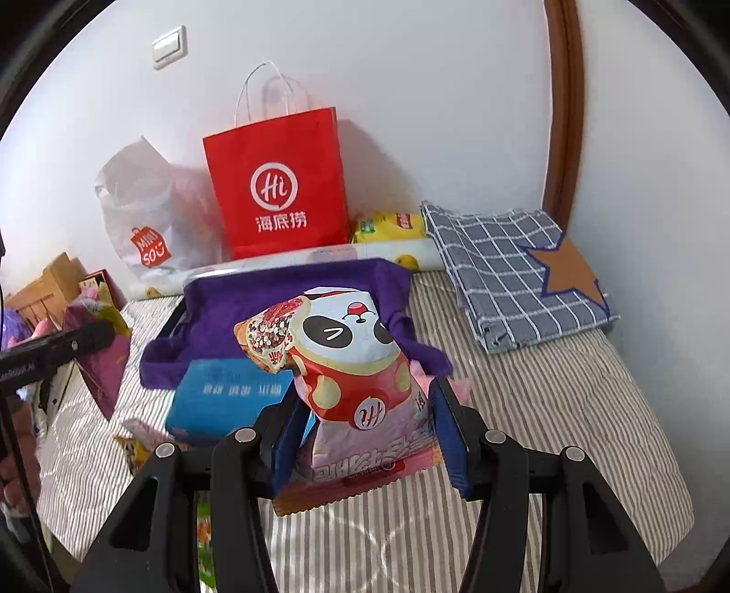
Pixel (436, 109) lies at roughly 419 mm from the camera.
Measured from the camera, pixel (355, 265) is 426 mm away.
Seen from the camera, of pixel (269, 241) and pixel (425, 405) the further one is pixel (269, 241).
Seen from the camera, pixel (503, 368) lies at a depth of 287 mm.
